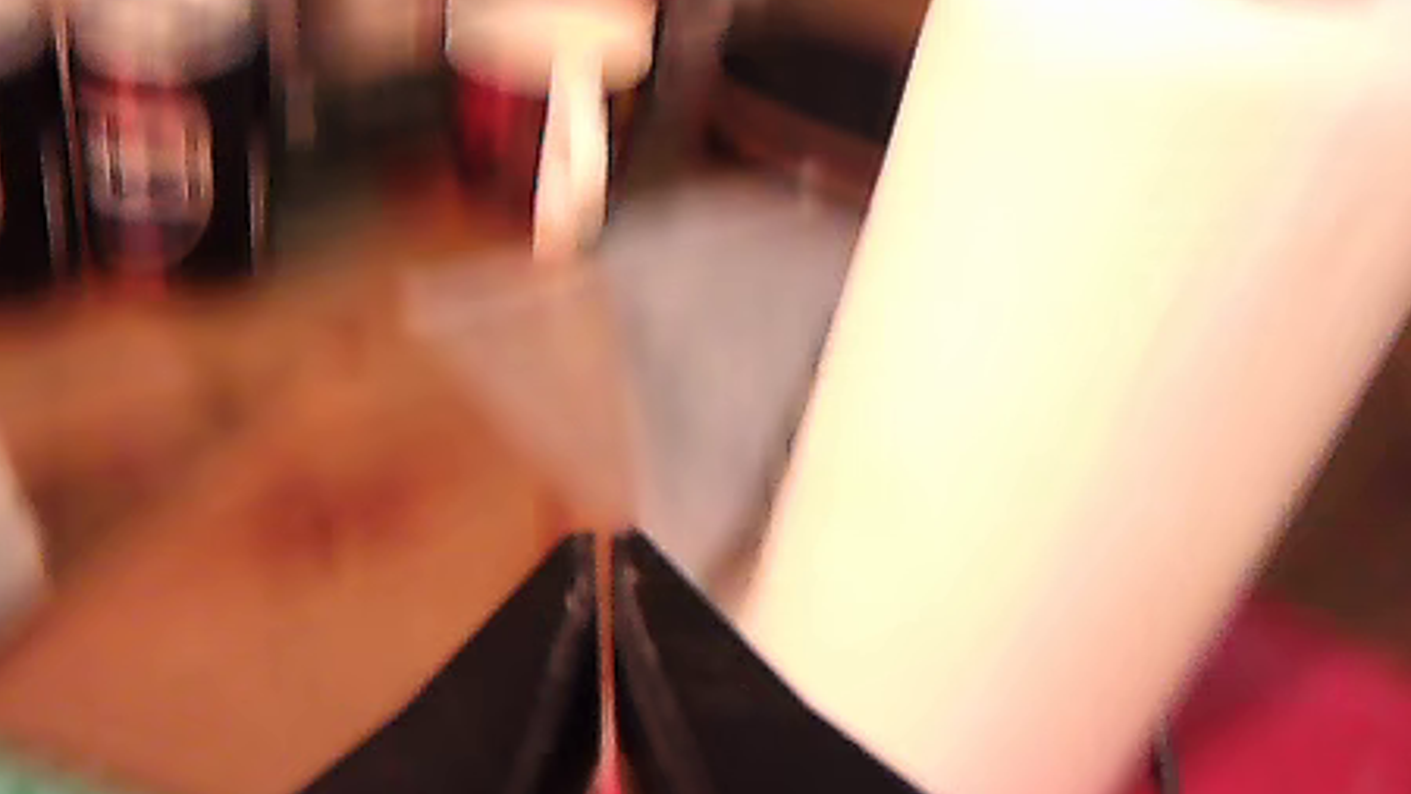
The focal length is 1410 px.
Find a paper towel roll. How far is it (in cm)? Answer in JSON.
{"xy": [1177, 189], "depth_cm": 22.7}
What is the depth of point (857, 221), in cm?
60.7
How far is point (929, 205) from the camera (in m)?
0.26
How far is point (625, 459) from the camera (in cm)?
46.5
